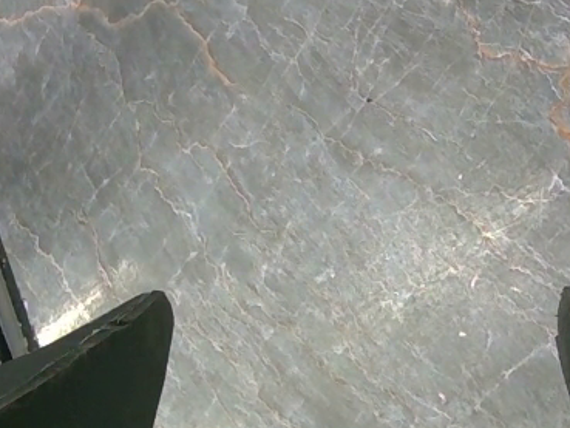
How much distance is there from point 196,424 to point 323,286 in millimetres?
95

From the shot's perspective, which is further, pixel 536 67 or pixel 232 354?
pixel 232 354

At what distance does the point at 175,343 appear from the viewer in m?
0.34

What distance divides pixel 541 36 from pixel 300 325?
159 millimetres

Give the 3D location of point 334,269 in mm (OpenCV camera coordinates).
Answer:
(23, 25, 293)

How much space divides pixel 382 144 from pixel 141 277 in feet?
0.49

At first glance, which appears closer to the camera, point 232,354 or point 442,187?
point 442,187

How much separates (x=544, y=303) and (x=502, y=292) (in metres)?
0.02

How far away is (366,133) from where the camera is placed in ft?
0.96

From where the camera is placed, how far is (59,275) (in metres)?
0.39

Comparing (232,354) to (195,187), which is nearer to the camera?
(232,354)

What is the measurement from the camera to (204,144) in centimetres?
34.5

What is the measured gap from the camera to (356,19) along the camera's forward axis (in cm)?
30.4

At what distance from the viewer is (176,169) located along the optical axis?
354 millimetres

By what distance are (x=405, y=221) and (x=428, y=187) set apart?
0.02 meters

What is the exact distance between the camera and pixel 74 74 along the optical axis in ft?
1.35

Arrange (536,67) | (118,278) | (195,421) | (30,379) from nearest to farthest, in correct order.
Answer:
1. (30,379)
2. (536,67)
3. (195,421)
4. (118,278)

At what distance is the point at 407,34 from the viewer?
0.947 ft

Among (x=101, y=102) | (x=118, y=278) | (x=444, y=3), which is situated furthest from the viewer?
(x=101, y=102)

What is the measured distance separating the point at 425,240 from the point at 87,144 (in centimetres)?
21.5

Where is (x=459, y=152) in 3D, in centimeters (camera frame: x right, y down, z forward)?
(7.2, -2.5, 26.8)

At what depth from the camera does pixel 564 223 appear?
24.0 centimetres

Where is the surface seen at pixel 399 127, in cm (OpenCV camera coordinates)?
(5.0, -3.7, 28.4)
